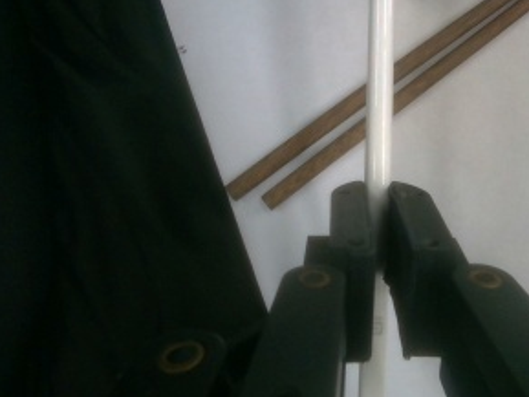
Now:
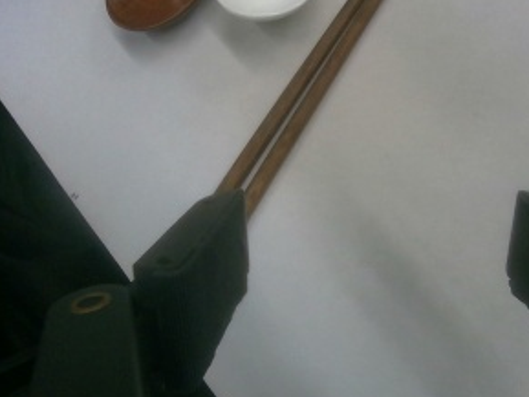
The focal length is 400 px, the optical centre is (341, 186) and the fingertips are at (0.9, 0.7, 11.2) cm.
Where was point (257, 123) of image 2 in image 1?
[393, 55]
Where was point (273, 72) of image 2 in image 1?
[429, 9]
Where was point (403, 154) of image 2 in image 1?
[507, 147]
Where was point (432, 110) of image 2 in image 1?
out of view
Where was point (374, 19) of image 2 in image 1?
out of view
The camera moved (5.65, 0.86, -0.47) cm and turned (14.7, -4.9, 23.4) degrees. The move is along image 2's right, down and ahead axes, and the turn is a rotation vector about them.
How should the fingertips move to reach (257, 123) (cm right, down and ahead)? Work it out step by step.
In image 1: (393, 55)
Lens distortion: small
Corrected for the turn = (393, 55) rotated by (-14.7, 4.9, -23.4) degrees = (390, 143)
Shift in x = 390 - 257 = 133 px
Pixels from centre = 390 - 341 = 49 px
Depth = (focal length * move right - pixels from centre * move ahead) / shift = (400 * 5.65 - 49 * (-0.47)) / 133 = (2260 - (-23.03)) / 133 = 2283.03 / 133 = 17.2 cm
Right of the camera = (x - centre x) * depth / focal length = (257 - 341) * 17.2 / 400 = -3.6 cm
Down from the camera = (y - centre y) * depth / focal length = (123 - 186) * 17.2 / 400 = -2.7 cm
Offset = (right, down, depth) - fingertips = (-3.6, -2.7, 17.2) - (0.9, 0.7, 11.2) = (-4.5, -3.4, 6.0) cm
Would the fingertips close on that exact spot? no
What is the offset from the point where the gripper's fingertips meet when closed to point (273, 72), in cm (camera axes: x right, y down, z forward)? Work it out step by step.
In image 1: (429, 9)
Lens distortion: small
Corrected for the turn = (429, 9) rotated by (-14.7, 4.9, -23.4) degrees = (403, 92)
Shift in x = 403 - 273 = 130 px
Pixels from centre = 403 - 341 = 62 px
Depth = (focal length * move right - pixels from centre * move ahead) / shift = (400 * 5.65 - 62 * (-0.47)) / 130 = (2260 - (-29.14)) / 130 = 2289.14 / 130 = 17.6 cm
Right of the camera = (x - centre x) * depth / focal length = (273 - 341) * 17.6 / 400 = -3.0 cm
Down from the camera = (y - centre y) * depth / focal length = (72 - 186) * 17.6 / 400 = -5.0 cm
Offset = (right, down, depth) - fingertips = (-3.0, -5.0, 17.6) - (0.9, 0.7, 11.2) = (-3.9, -5.7, 6.4) cm
Would the fingertips close on that exact spot? no
